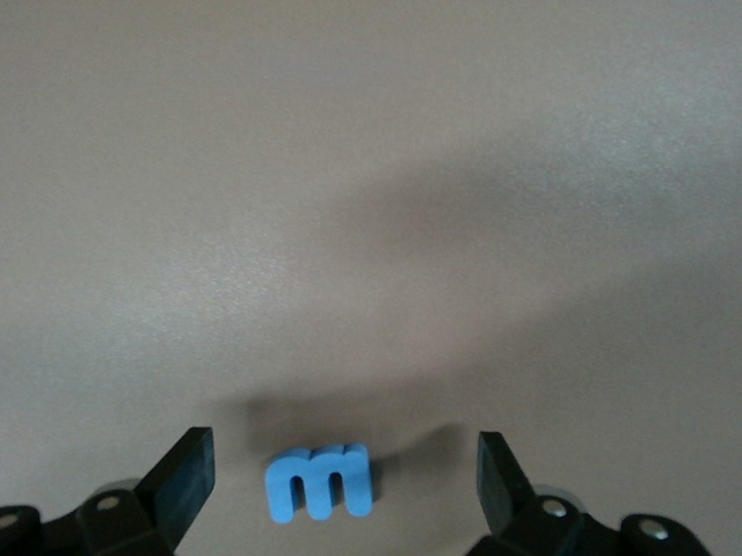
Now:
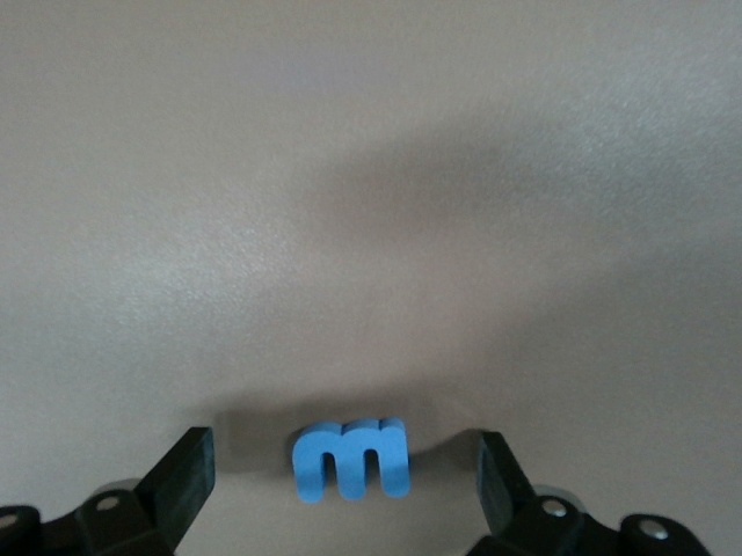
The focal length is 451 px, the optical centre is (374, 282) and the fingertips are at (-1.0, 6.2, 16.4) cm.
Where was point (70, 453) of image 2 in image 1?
[70, 461]
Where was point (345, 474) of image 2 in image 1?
[313, 496]
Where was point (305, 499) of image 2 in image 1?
[278, 520]
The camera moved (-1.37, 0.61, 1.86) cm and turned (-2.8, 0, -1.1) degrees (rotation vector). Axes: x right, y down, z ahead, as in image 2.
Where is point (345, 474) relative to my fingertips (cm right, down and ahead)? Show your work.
Match in image 1: (313, 496)
Lens distortion: small
Corrected for the turn = (313, 496) rotated by (2.8, 0, 1.1) degrees = (311, 468)
Parallax in x = 311 - 345 = -34 px
Pixels from centre = 311 - 374 = -63 px
Depth = (focal length · move right - pixels from centre · move ahead) / parallax = (451 · (-1.37) - (-63) · 1.86) / (-34) = (-617.87 - (-117.18)) / (-34) = -500.69 / (-34) = 14.7 cm
Right of the camera = (x - centre x) · depth / focal length = (345 - 374) · 14.7 / 451 = -0.9 cm
Down from the camera = (y - centre y) · depth / focal length = (474 - 282) · 14.7 / 451 = 6.3 cm
From the fingertips = (right, down, depth) - fingertips = (-0.9, 6.3, 14.7) - (-1.0, 6.2, 16.4) = (0.1, 0.1, -1.7) cm
Between the fingers? yes
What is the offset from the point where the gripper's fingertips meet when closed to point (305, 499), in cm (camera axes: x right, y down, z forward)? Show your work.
Match in image 1: (278, 520)
Lens distortion: small
Corrected for the turn = (278, 520) rotated by (2.8, 0, 1.1) degrees = (276, 491)
Parallax in x = 276 - 305 = -29 px
Pixels from centre = 276 - 374 = -98 px
Depth = (focal length · move right - pixels from centre · move ahead) / parallax = (451 · (-1.37) - (-98) · 1.86) / (-29) = (-617.87 - (-182.28)) / (-29) = -435.59 / (-29) = 15.0 cm
Right of the camera = (x - centre x) · depth / focal length = (305 - 374) · 15.0 / 451 = -2.3 cm
Down from the camera = (y - centre y) · depth / focal length = (499 - 282) · 15.0 / 451 = 7.2 cm
From the fingertips = (right, down, depth) - fingertips = (-2.3, 7.2, 15.0) - (-1.0, 6.2, 16.4) = (-1.3, 1.0, -1.4) cm
Between the fingers? yes
